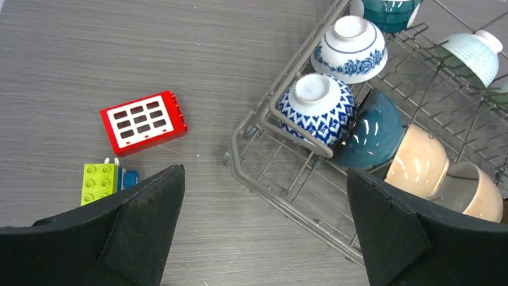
Q1. Sideways move to line up with the blue-and-white bowl at pixel (349, 57), please. Roughly is fine.
A1. I'd say 117 millimetres to the right.

Q2. Looking at the image, how far left or right of the fingertips is the red block? Roughly is fine.
A2. Estimate: 169 millimetres to the left.

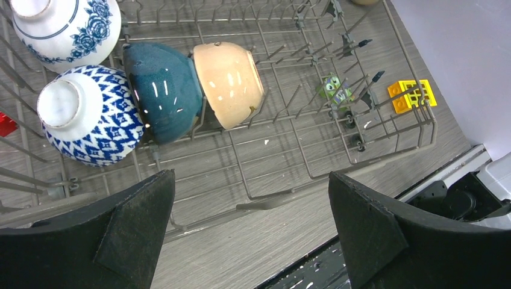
Q3. Sideways move to line up with the beige ceramic bowl at pixel (228, 74), please. Roughly is fine.
A3. I'd say 29 millimetres to the left.

Q4. Looking at the image, how far left or right of the fingertips is the blue-and-white patterned bowl at pixel (93, 126)? Roughly is fine.
A4. Estimate: 157 millimetres to the left.

